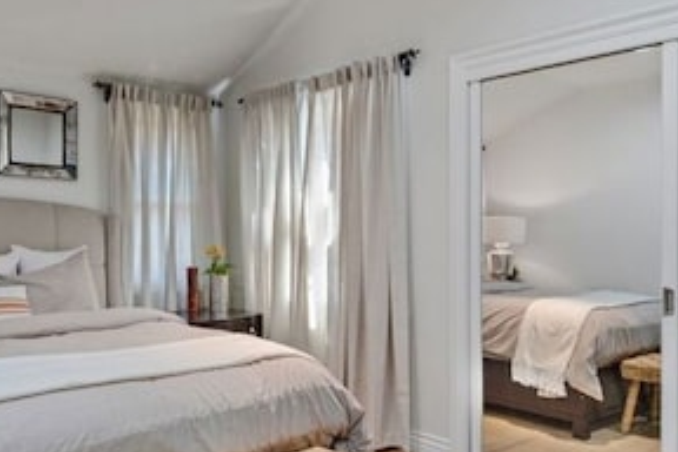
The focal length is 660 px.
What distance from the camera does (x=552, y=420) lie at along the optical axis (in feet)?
11.3

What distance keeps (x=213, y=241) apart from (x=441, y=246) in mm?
1864

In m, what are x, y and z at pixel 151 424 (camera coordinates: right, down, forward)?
(-0.59, 0.62, 2.01)

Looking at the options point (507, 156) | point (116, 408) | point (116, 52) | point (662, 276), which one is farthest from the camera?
point (116, 52)

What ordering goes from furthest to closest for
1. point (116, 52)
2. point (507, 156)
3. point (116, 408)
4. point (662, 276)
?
point (116, 52) > point (507, 156) > point (662, 276) > point (116, 408)

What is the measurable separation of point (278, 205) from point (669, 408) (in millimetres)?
2437

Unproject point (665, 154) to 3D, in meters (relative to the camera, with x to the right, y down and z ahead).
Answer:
(1.29, -0.29, 2.81)

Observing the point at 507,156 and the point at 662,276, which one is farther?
the point at 507,156

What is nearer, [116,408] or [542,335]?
[116,408]

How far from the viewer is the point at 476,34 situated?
336cm

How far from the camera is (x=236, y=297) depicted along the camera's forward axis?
4.76 meters

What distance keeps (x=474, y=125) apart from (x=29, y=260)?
2541mm

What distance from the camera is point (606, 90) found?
3.03 meters

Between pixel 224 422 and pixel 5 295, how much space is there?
159cm

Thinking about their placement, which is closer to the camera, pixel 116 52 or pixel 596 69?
pixel 596 69

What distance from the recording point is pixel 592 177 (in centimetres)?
310

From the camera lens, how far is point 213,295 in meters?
4.54

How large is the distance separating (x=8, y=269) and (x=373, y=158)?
6.87 feet

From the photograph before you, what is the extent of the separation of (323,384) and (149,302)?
221cm

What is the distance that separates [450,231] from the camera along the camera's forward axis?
3454mm

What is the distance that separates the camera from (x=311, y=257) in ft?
13.6

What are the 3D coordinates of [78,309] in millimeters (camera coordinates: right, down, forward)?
(-1431, 456, 3463)

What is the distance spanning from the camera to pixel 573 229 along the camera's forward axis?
3.20 meters
